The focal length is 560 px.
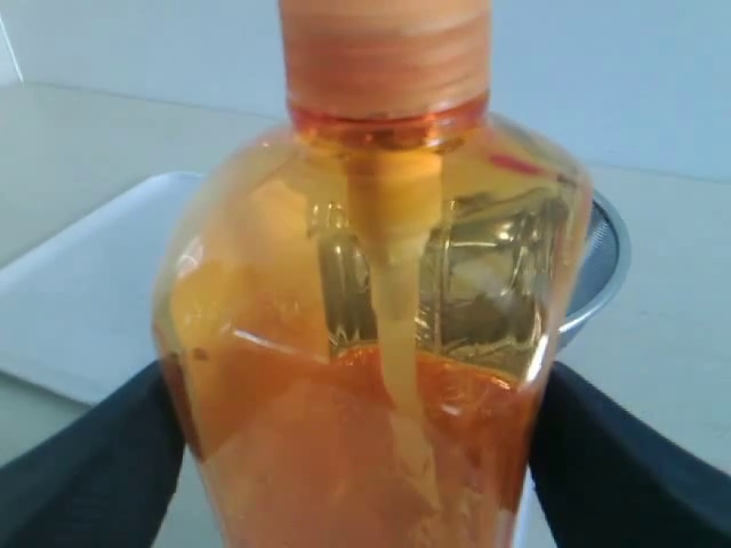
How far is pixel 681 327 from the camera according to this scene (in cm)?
35.2

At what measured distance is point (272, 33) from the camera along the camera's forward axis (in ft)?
2.043

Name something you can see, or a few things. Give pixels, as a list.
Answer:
- bottle (366, 344)

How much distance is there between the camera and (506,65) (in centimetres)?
53.5

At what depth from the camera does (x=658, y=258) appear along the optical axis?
41.5 cm

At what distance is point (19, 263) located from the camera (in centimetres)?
45.8

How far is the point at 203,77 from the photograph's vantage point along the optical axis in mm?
697

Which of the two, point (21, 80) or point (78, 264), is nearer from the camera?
point (78, 264)

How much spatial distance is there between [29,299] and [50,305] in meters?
0.022

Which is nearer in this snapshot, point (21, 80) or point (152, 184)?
point (152, 184)

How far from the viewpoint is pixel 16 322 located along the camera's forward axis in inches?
15.54

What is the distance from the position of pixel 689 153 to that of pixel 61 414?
530mm

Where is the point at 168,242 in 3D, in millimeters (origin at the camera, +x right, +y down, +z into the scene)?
(-164, -5, 471)

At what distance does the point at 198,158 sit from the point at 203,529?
0.444 meters

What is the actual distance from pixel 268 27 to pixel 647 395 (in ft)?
1.699

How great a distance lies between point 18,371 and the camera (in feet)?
1.159

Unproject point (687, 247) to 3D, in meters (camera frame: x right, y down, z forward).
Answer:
(0.241, -0.001, 0.426)

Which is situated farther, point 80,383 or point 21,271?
point 21,271
